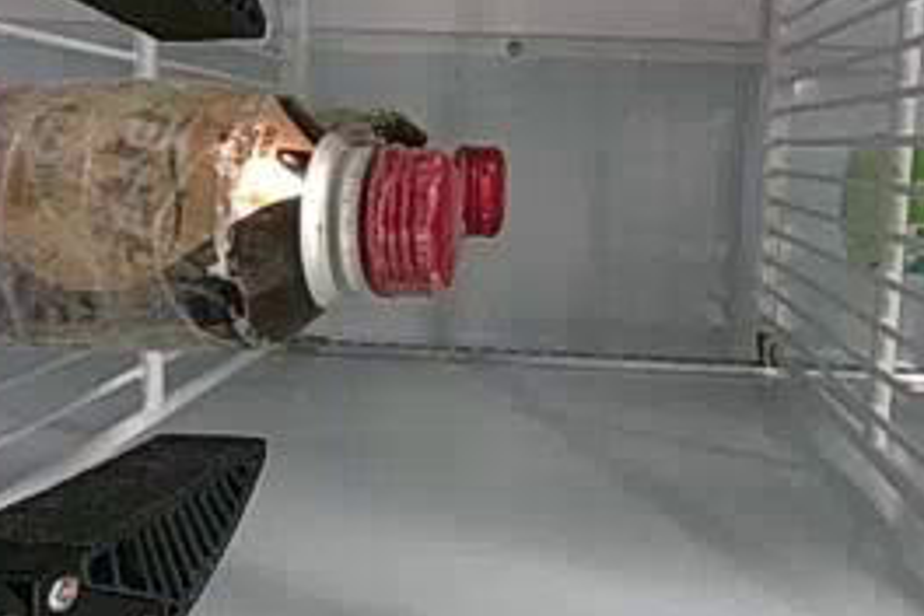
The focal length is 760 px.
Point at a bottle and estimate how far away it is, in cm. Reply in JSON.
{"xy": [141, 211], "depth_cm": 16.4}
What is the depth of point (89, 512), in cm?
12.6
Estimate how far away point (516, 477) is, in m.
0.287
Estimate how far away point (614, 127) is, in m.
0.463
